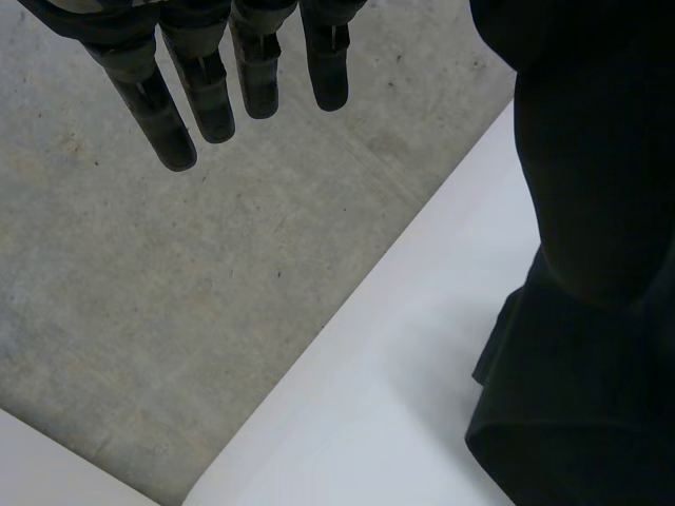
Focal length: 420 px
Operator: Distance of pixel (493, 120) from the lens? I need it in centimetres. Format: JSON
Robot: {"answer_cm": 62.2}
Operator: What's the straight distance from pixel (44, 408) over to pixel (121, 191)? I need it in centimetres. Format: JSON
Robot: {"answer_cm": 31.1}
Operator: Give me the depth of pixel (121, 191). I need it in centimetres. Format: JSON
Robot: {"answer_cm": 54.0}
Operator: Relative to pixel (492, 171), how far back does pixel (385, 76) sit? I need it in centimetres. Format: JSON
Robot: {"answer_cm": 10.8}
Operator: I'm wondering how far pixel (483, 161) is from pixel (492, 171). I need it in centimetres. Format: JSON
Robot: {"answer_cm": 5.5}
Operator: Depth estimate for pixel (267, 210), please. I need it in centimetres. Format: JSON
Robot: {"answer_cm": 57.7}
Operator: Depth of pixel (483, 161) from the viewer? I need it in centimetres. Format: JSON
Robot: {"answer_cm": 52.8}
